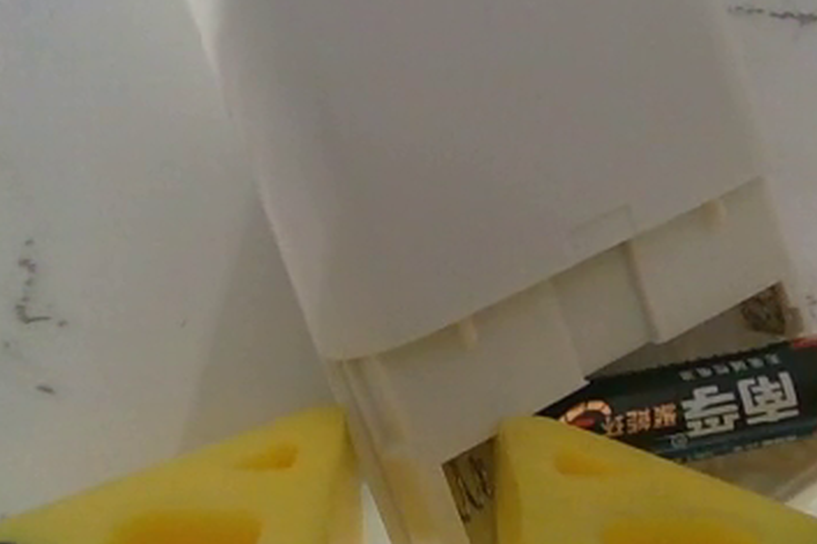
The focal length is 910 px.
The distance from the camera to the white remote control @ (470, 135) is 8.4 centimeters.
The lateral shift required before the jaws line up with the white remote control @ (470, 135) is 0.4 centimeters right.
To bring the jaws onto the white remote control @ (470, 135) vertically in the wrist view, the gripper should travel 3.5 centimeters up.
